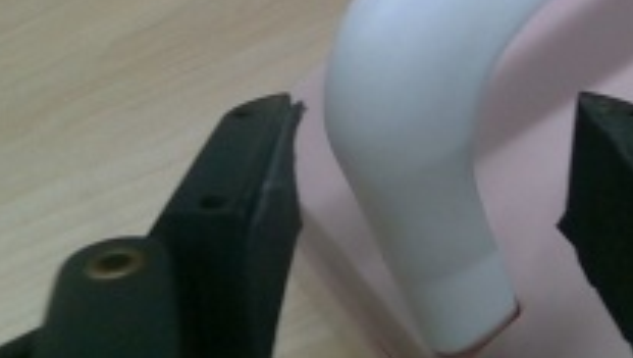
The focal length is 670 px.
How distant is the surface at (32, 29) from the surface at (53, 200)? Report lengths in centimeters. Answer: 8.6 centimeters
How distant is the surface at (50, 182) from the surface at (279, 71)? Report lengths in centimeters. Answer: 11.6 centimeters
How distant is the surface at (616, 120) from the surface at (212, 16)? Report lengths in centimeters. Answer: 27.3 centimeters
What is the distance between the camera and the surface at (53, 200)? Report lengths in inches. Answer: 12.1 inches
